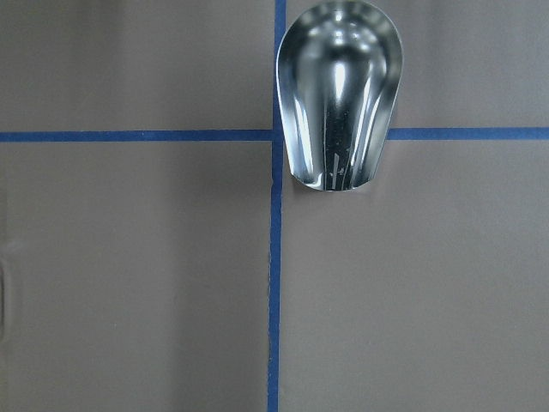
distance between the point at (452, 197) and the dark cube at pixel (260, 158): No dark cube in this image
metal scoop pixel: (339, 95)
